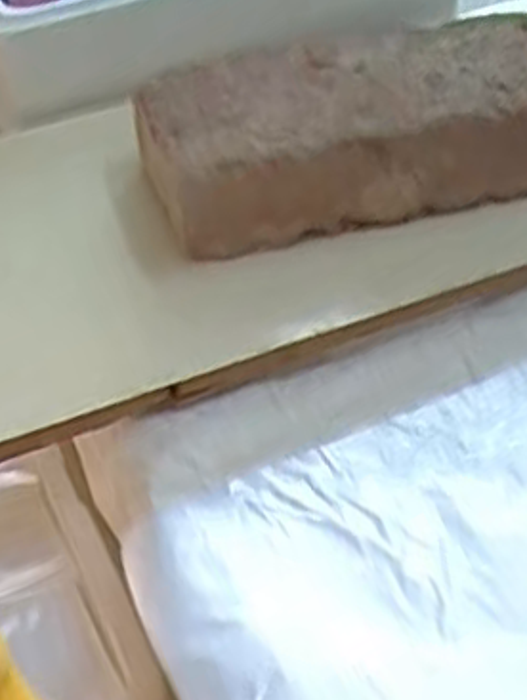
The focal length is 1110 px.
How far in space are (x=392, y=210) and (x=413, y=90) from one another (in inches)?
2.32

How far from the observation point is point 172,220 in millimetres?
528

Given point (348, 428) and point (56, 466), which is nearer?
point (348, 428)

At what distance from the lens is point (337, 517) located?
1.470ft

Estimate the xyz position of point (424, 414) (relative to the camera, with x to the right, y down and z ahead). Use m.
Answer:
(0.068, 0.027, 0.480)

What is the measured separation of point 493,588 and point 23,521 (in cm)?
23.7

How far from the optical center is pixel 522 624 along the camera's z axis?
41.0cm

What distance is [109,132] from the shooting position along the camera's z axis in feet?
2.006

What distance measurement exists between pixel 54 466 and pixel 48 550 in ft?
0.141

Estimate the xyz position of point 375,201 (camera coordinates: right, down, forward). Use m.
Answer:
(0.053, -0.072, 0.532)

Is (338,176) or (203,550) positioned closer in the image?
(203,550)

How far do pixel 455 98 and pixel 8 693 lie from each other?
343mm

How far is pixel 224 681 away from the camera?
0.399m

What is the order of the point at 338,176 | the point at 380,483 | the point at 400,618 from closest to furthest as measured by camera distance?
the point at 400,618
the point at 380,483
the point at 338,176

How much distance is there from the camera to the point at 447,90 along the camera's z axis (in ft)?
1.750

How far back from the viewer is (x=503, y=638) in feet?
1.334

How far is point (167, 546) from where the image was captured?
0.444 meters

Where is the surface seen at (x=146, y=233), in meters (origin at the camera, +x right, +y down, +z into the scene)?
(-0.057, -0.057, 0.538)

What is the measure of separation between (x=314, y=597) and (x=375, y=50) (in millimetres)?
287

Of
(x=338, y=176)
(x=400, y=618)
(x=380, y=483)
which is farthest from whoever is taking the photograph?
(x=338, y=176)

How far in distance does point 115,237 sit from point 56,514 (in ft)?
0.453

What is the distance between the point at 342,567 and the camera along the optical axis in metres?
0.430

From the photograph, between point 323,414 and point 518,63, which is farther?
point 518,63
